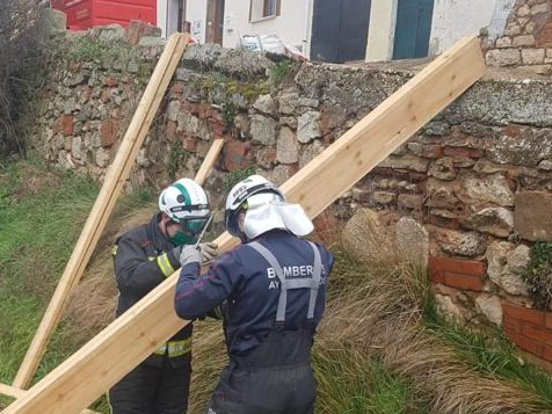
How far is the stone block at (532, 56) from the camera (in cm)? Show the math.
Endpoints: (521, 56), (544, 56)
Actual size ≈ 27.6 cm
Size in the image = 544 − 521 = 23 px
Focal length ≈ 670 px
Distance from the camera = focal length × actual size / size in the image = 670 × 27.6 / 23 = 804.0 cm
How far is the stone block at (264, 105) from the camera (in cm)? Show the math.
Endpoints: (251, 105), (276, 105)
Actual size ≈ 20.2 cm
Size in the image = 276 − 251 = 25 px
Distance from the camera = focal length × actual size / size in the image = 670 × 20.2 / 25 = 541.4 cm
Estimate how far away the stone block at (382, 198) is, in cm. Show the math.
Endpoints: (371, 195), (394, 198)
Actual size ≈ 15.6 cm
Size in the image = √((394 − 371)² + (198 − 195)²) = 23 px
Distance from the camera = focal length × actual size / size in the image = 670 × 15.6 / 23 = 454.4 cm
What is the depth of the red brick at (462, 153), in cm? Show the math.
Endpoints: (441, 151), (483, 153)
Actual size ≈ 25.4 cm
Size in the image = √((483 − 441)² + (153 − 151)²) = 42 px
Distance from the camera = focal length × actual size / size in the image = 670 × 25.4 / 42 = 405.2 cm
